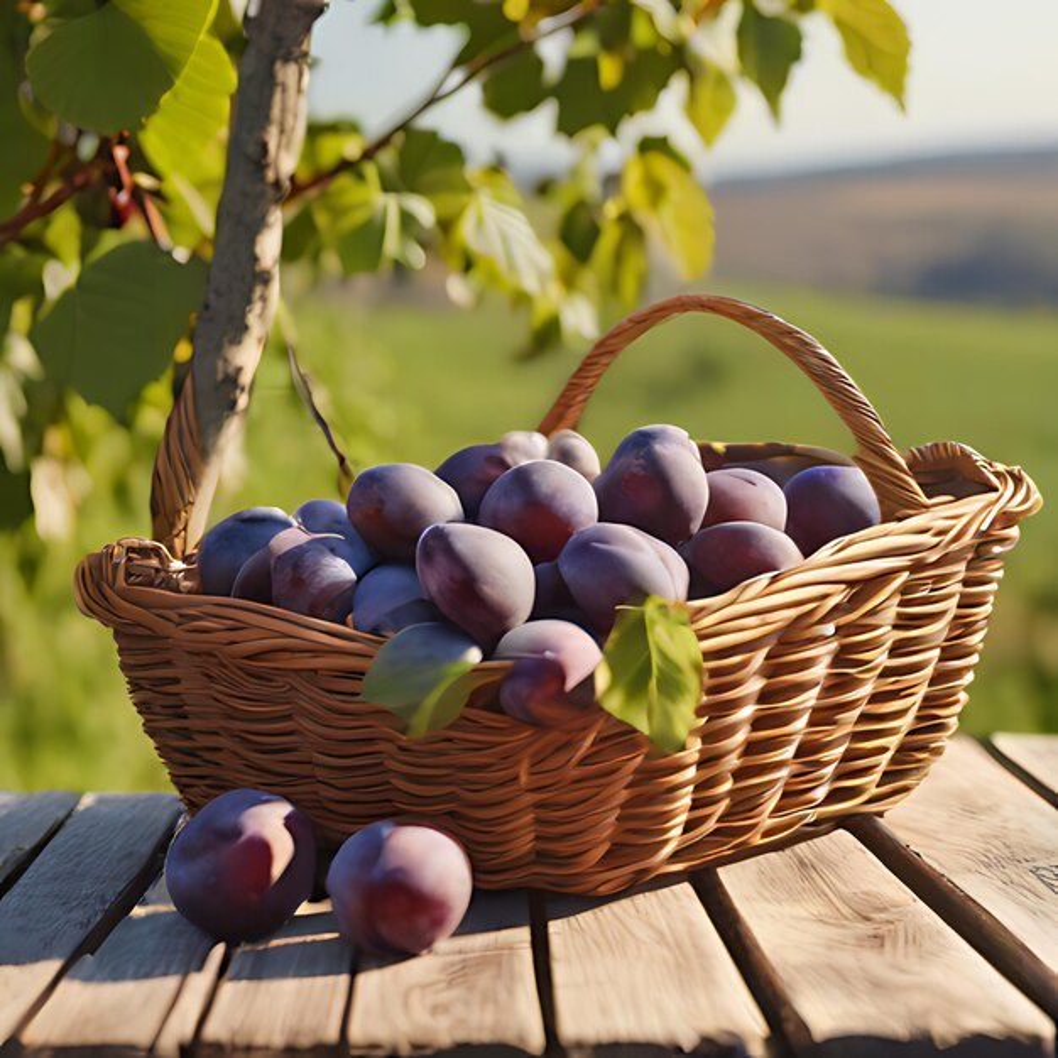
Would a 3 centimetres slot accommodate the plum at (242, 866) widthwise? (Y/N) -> N
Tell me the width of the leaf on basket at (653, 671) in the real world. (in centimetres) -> 3 centimetres
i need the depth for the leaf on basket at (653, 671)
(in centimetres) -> 62 centimetres
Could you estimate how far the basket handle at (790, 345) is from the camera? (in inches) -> 30 inches
